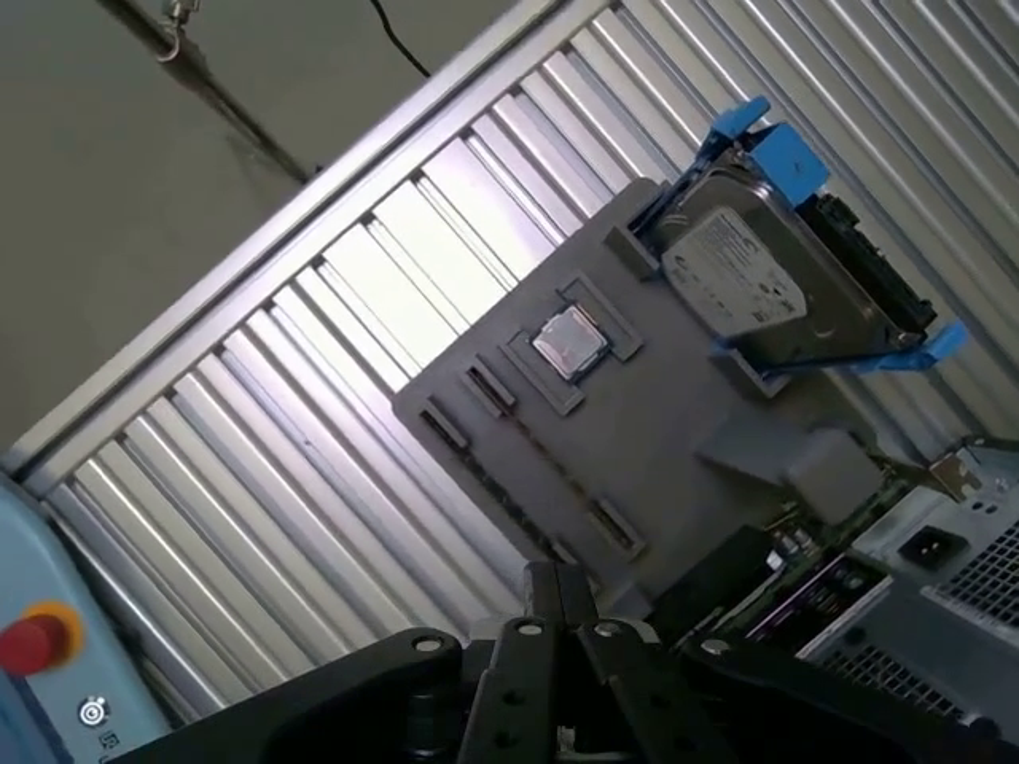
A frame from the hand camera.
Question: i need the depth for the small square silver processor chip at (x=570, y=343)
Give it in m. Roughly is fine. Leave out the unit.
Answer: 0.36

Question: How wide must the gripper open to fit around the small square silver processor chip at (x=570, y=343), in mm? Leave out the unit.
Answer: 34

